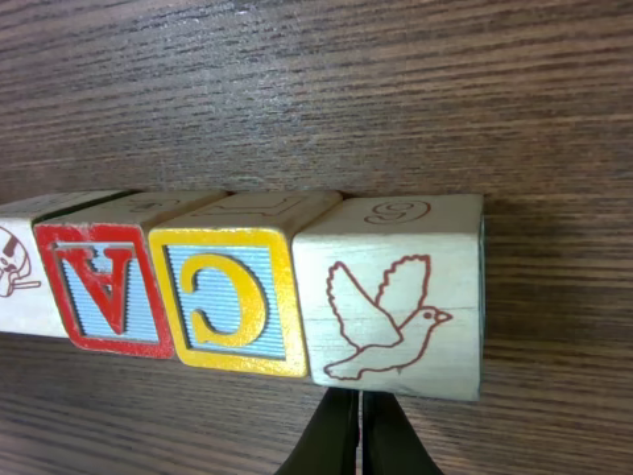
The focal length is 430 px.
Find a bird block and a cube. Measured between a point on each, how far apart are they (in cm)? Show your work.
Bird block: pixel (388, 255), depth ≈ 6.6 cm
Cube: pixel (92, 242), depth ≈ 8.3 cm
Offset across the image ≈ 5.7 cm
Depth offset = 8.3 - 6.6 = 1.7 cm
Distance = √(offset across the image² + depth offset²) = √(5.7² + 1.7²) = 5.9 cm
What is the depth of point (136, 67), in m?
0.102
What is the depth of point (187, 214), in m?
0.086
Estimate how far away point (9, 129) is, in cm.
12.0
